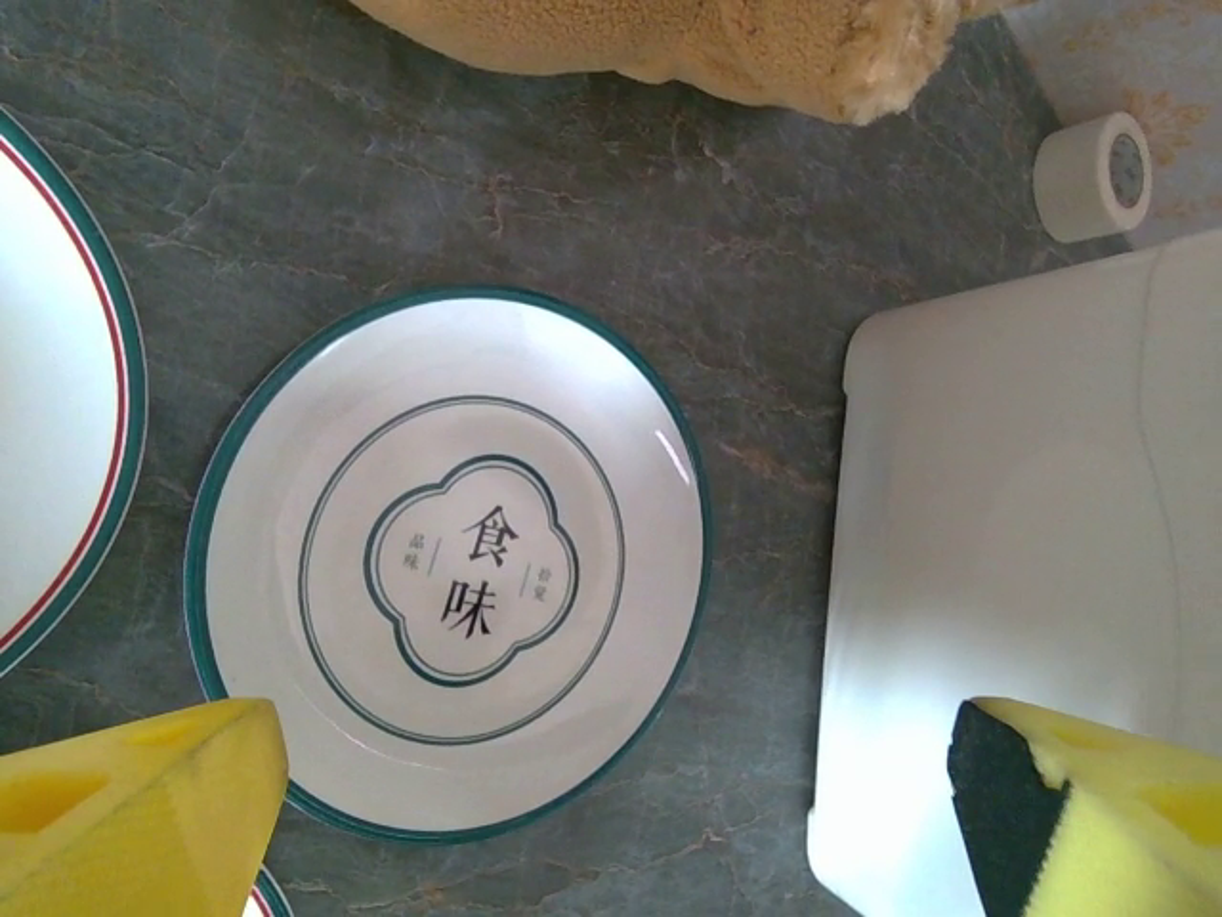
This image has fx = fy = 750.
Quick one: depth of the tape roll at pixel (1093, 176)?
about 41.7 cm
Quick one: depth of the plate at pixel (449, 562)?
about 24.9 cm
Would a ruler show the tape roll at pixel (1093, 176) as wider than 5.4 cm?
yep
